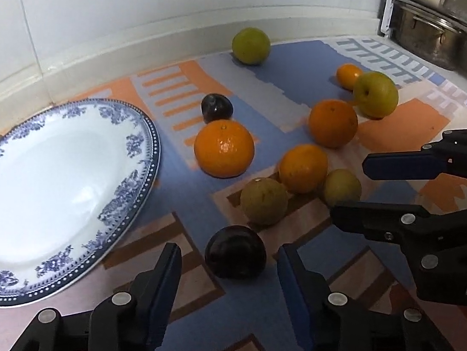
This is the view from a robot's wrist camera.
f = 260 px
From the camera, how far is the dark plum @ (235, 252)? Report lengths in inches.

About 4.7 inches

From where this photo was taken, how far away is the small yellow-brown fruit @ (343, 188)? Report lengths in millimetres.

About 147 millimetres

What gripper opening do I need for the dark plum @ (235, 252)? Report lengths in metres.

About 0.030 metres

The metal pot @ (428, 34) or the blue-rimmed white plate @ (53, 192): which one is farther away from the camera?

The metal pot

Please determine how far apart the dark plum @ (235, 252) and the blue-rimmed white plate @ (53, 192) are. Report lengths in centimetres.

About 15.0 centimetres

